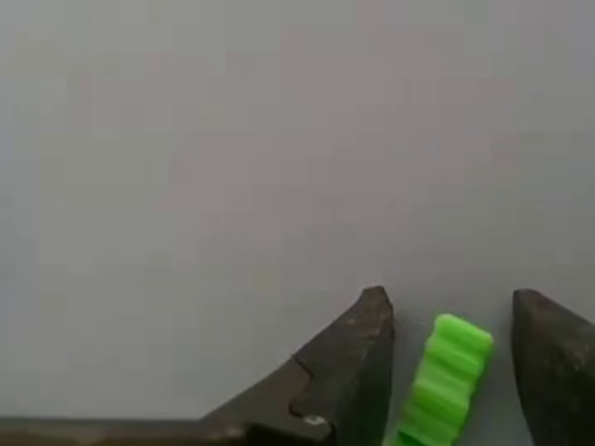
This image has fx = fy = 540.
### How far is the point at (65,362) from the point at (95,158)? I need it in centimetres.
About 4.0 centimetres.

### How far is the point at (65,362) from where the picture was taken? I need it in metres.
That's 0.106 metres.

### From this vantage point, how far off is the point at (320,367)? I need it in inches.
Maybe 2.8 inches.

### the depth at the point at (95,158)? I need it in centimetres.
Depth: 11.5 centimetres.

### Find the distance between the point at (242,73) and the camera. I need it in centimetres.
The point at (242,73) sits about 11.3 centimetres away.

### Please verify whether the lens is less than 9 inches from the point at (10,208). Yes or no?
yes

